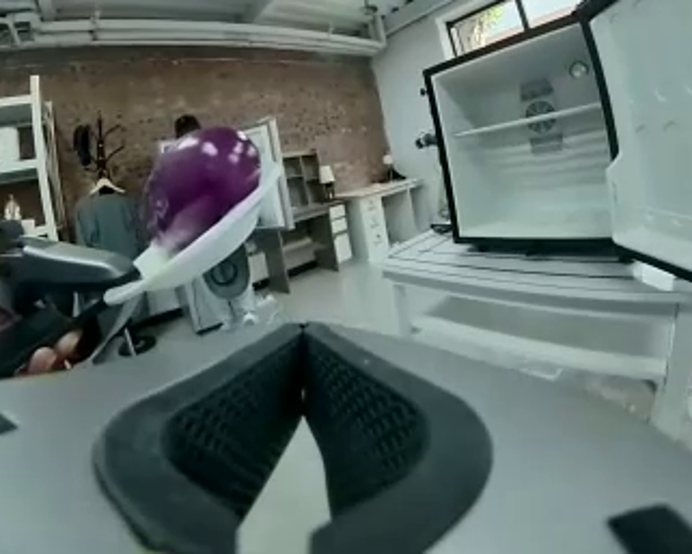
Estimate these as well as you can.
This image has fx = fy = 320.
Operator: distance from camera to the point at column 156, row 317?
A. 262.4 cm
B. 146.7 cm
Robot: A
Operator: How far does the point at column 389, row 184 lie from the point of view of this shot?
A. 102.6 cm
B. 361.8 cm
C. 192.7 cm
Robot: B
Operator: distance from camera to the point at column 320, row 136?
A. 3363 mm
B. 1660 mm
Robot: A
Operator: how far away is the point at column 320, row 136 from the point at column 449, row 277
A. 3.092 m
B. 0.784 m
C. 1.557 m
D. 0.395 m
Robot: A
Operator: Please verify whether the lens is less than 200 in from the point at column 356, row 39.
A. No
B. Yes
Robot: B
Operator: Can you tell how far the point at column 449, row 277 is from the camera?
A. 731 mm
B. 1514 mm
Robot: A
